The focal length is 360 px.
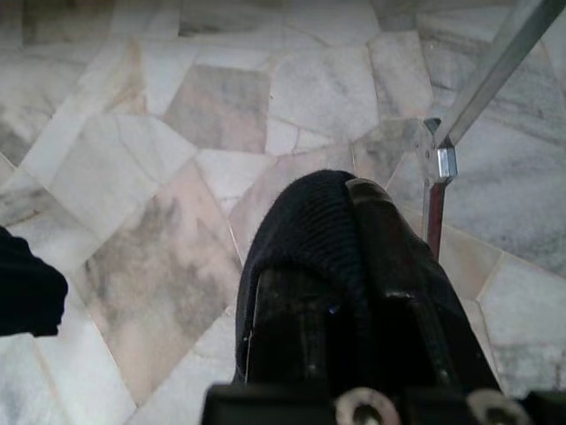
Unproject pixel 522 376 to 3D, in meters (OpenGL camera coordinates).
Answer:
(0.416, -0.296, -0.620)

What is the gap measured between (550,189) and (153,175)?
88.8 cm

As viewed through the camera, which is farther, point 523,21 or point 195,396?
point 195,396

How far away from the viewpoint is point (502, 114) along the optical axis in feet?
2.712

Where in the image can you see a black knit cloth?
(304, 235)

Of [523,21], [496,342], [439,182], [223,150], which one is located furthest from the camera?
[223,150]

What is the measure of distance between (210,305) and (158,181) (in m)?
0.329

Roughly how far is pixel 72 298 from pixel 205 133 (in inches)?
18.90

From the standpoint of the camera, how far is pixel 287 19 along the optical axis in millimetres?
1019

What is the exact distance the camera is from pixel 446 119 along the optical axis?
1.189 ft

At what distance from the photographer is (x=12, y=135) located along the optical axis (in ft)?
3.150

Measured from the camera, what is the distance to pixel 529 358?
2.065ft

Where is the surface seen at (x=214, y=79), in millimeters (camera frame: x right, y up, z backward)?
(-187, 346, -960)

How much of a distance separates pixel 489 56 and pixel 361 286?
26.6 cm

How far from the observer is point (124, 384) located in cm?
67.7

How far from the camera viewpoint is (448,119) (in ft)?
1.158

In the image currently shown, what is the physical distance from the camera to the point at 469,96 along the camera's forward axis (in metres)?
0.295
